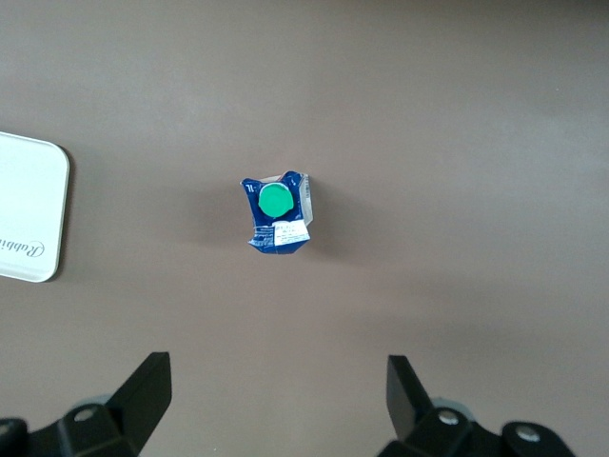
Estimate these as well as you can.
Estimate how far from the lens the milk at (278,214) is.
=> Maybe 35.7 cm.
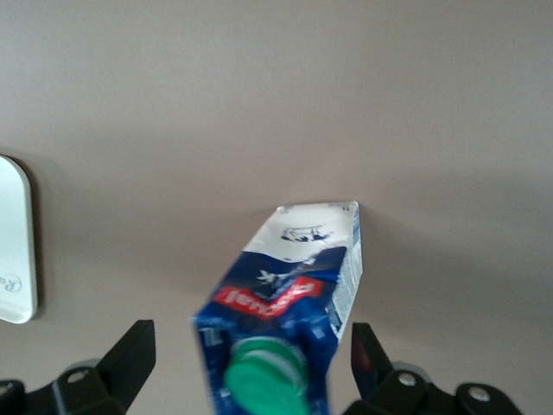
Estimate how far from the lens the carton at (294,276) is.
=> Maybe 17.4 cm.
